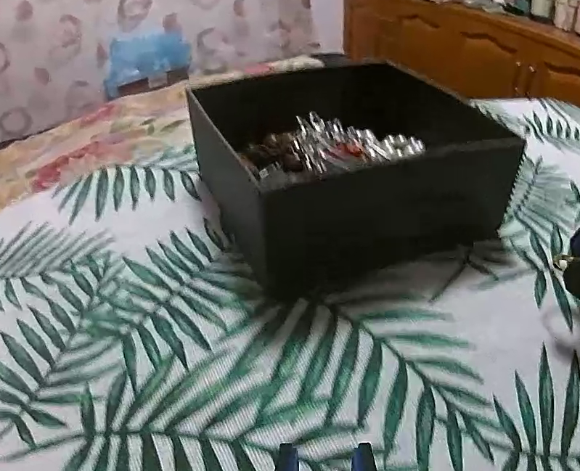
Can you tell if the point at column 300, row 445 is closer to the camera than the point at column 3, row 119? Yes.
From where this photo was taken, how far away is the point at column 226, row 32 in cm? 190.7 cm.
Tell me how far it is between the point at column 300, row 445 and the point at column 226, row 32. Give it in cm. 207.0 cm.
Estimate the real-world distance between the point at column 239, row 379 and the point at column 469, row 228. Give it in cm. 12.7 cm.
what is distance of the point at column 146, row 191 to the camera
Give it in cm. 26.3 cm.
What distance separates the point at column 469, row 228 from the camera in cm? 20.2 cm.
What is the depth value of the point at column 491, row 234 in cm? 21.2 cm.
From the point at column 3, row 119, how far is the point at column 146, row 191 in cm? 188.1 cm.
